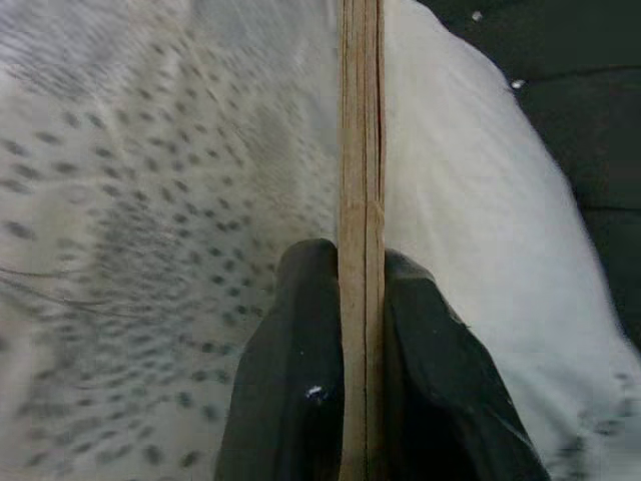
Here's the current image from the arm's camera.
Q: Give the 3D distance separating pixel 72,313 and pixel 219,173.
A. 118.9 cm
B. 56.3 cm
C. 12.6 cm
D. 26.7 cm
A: C.
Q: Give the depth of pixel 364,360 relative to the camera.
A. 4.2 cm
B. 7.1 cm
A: B.
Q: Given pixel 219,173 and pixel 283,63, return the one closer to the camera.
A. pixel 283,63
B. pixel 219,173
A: B.
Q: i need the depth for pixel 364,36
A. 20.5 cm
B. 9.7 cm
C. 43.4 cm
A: B.
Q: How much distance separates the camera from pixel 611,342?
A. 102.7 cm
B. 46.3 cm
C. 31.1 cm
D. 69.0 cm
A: C.
